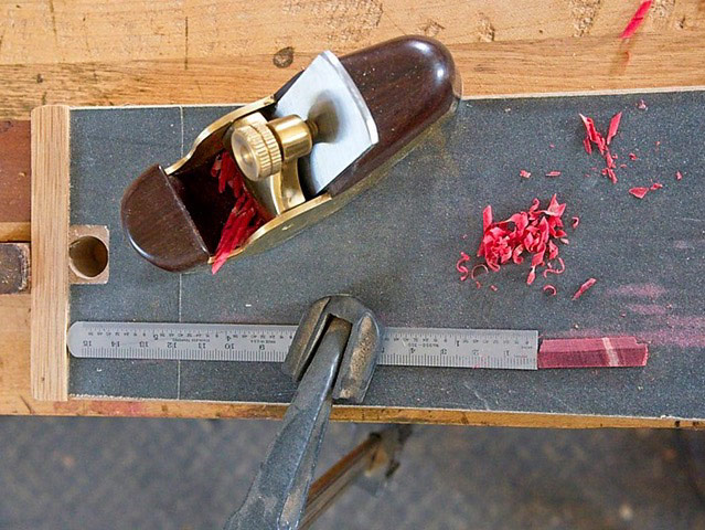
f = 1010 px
the hand plane at (x=290, y=156) real-world length ... 110 mm
true width of the hand plane at (x=290, y=156) ... 40 mm
est. length of the steel ruler ... 158 mm
